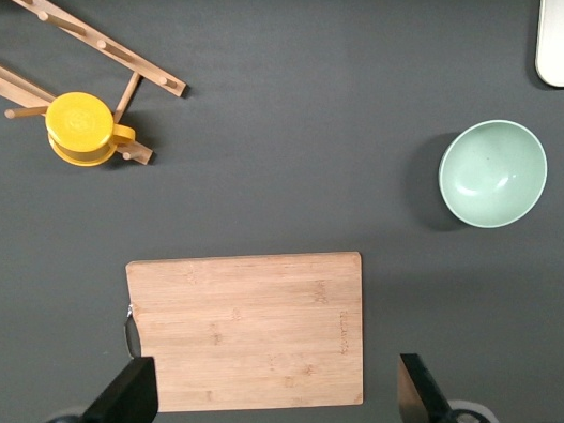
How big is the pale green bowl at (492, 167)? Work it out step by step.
Actual span ~ 13.4 cm
Opposite edges: (454, 213), (533, 133)
Apparent span = sqrt((533 - 454)**2 + (213 - 133)**2) = 112 px
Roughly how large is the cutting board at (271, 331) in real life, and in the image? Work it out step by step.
Actual span ~ 32.3 cm
Opposite edges: (140, 337), (361, 328)
Apparent span = sqrt((361 - 140)**2 + (337 - 328)**2) = 221 px
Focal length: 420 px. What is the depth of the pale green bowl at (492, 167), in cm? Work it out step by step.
Distance = focal length * actual span / apparent span = 420 * 13.4 / 112 = 50.2 cm
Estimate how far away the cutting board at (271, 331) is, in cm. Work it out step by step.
Distance = focal length * actual span / apparent span = 420 * 32.3 / 221 = 61.4 cm
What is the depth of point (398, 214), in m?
0.58
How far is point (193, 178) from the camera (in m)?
0.57
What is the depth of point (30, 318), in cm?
61.0
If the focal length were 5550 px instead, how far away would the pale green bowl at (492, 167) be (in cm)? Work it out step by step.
Distance = focal length * actual span / apparent span = 5550 * 13.4 / 112 = 664.0 cm
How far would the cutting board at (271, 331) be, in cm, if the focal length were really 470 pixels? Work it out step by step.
Distance = focal length * actual span / apparent span = 470 * 32.3 / 221 = 68.7 cm
